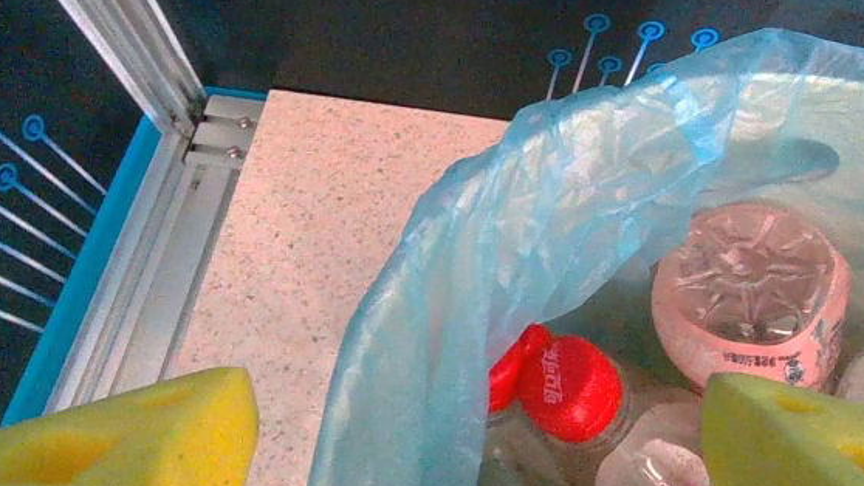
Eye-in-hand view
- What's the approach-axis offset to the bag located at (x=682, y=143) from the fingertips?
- About 9 cm along the axis.
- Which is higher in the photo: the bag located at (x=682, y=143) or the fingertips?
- In the photo, the bag located at (x=682, y=143) appears higher than the fingertips.
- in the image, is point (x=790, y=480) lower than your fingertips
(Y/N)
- Y.
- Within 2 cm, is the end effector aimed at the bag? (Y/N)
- N
